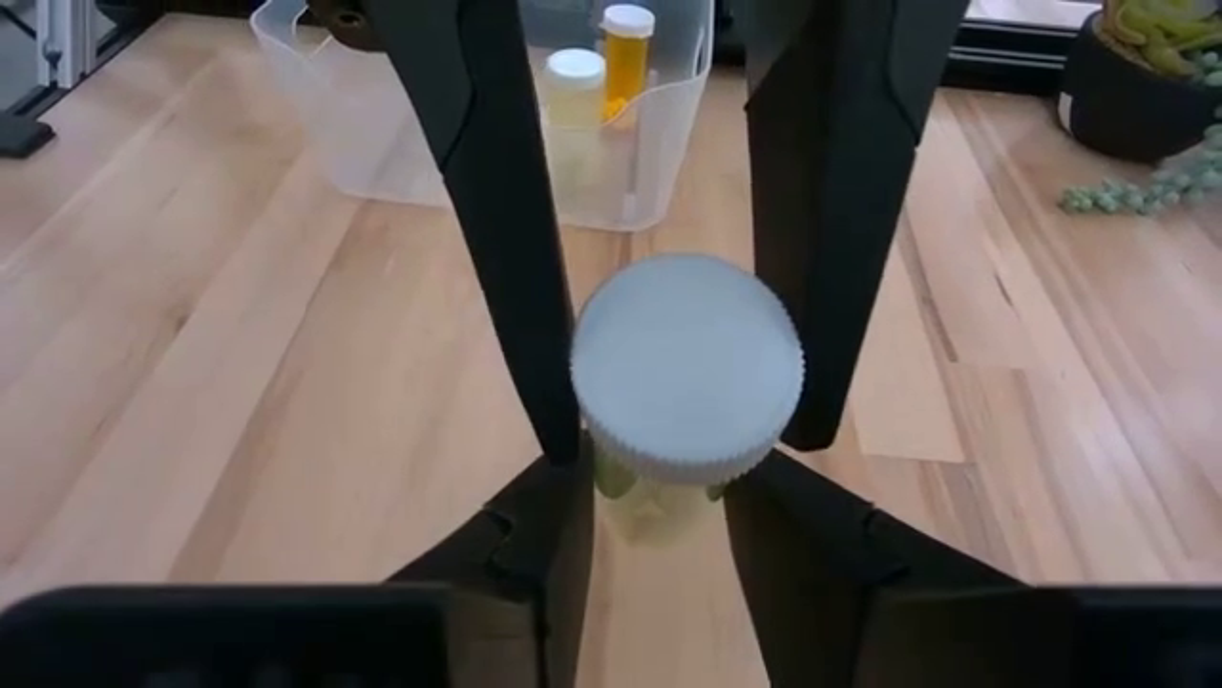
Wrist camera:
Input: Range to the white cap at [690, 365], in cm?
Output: About 6.9 centimeters.
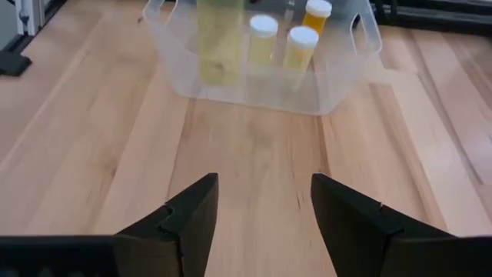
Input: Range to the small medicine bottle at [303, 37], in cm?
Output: About 22.3 centimeters.
